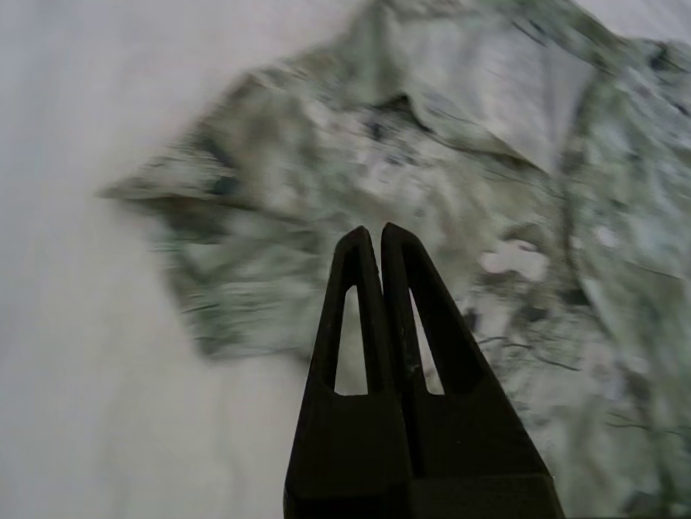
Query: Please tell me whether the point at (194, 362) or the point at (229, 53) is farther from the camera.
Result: The point at (229, 53)
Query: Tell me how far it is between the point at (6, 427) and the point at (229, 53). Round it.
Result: 13 in
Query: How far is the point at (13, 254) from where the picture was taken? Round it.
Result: 12 in
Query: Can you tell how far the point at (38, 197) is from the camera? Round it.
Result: 13 in
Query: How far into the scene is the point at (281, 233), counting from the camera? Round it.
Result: 14 in
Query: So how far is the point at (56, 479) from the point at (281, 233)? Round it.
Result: 8 in
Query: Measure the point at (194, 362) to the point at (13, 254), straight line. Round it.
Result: 5 in
